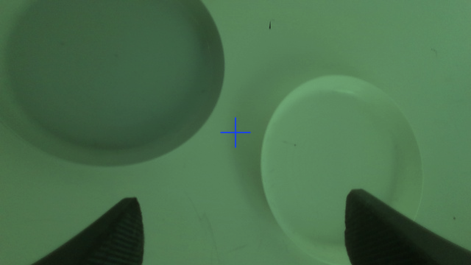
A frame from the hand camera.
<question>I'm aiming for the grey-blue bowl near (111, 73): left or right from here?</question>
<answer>Left</answer>
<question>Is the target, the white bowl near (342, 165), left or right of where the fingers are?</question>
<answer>Right</answer>
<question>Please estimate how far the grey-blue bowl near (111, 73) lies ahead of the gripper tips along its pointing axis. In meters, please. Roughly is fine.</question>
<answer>0.19 metres</answer>
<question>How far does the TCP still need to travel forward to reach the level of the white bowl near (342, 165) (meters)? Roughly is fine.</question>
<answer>0.21 metres</answer>
